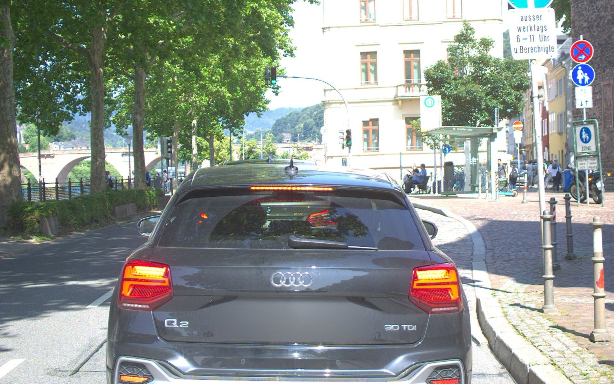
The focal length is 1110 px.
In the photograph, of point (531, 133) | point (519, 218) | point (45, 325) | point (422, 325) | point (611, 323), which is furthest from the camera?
point (531, 133)

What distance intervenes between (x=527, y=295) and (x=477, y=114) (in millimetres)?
32182

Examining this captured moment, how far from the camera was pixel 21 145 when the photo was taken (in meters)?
27.3

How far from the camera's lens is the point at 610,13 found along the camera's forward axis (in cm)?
5158

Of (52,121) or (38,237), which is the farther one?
(52,121)

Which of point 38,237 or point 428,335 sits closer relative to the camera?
point 428,335

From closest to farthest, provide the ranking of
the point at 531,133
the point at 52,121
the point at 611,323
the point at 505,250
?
the point at 611,323 < the point at 505,250 < the point at 52,121 < the point at 531,133

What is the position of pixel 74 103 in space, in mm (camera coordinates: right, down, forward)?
(-10143, -3807, 48124)

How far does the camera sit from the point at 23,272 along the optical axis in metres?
17.2

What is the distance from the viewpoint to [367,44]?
68859 millimetres

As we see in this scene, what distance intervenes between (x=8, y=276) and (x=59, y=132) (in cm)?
3630

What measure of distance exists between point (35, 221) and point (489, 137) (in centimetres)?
1583

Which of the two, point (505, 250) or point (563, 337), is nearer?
point (563, 337)

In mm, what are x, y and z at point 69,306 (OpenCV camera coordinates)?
(-2587, 1244, 12061)

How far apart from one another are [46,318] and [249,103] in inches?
2697

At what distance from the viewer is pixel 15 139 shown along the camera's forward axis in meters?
27.4

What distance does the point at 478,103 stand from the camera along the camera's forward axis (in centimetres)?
4320

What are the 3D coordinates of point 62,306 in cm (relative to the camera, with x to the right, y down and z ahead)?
(-268, 125, 1209)

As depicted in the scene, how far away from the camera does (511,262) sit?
15.4 meters

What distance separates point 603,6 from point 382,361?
50.5 meters

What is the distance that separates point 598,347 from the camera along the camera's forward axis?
8.06 metres

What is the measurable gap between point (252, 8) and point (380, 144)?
112 ft

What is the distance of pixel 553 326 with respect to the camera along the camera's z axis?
898 cm
